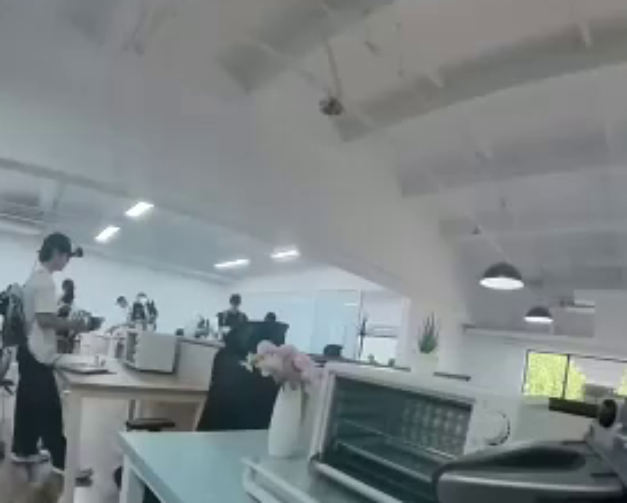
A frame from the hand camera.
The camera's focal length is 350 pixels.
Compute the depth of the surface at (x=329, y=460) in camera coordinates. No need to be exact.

approx. 73 centimeters

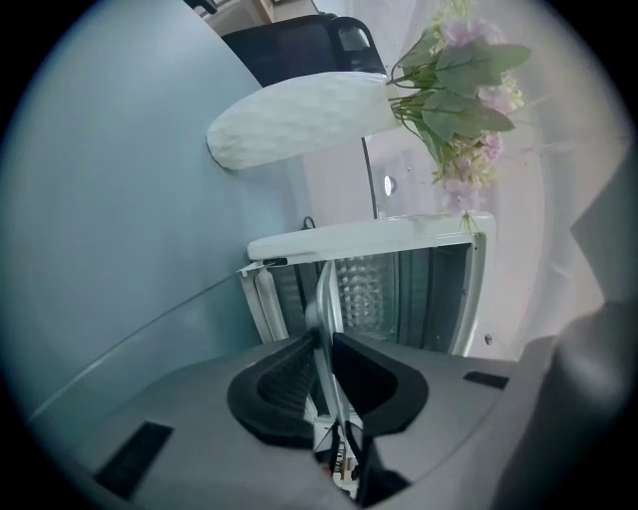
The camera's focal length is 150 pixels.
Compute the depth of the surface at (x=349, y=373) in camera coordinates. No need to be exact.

approx. 8 centimeters

